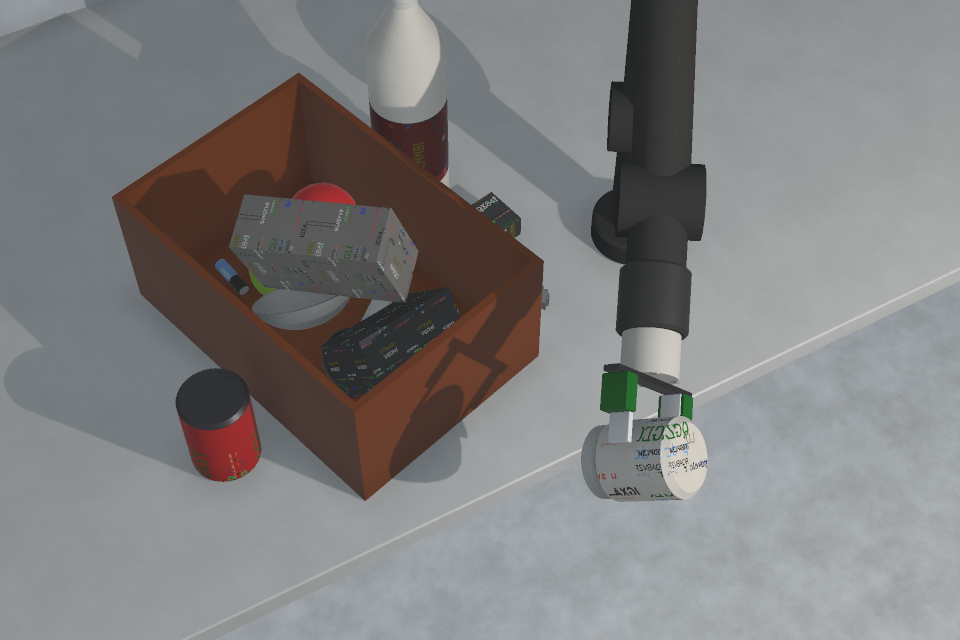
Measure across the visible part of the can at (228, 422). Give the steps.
Actual span ≈ 7.1 cm
Edge pixels: (183, 432), (254, 417)
Apparent span = √((254 - 183)² + (432 - 417)²) = 73 px
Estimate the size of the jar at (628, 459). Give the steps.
Actual span ≈ 11.4 cm
Edge pixels: (581, 461), (706, 456)
Apparent span = √((706 - 581)² + (461 - 456)²) = 125 px
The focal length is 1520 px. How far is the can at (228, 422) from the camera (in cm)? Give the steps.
Depth = focal length × actual span / apparent span = 1520 × 7.1 / 73 = 147.8 cm
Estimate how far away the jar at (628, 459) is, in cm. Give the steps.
Depth = focal length × actual span / apparent span = 1520 × 11.4 / 125 = 138.6 cm
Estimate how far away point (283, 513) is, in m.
1.571
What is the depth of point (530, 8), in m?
2.017
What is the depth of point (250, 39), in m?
1.983
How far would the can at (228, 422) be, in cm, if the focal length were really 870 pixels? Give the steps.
Depth = focal length × actual span / apparent span = 870 × 7.1 / 73 = 84.6 cm
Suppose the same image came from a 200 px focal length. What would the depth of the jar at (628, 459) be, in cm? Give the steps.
Depth = focal length × actual span / apparent span = 200 × 11.4 / 125 = 18.2 cm
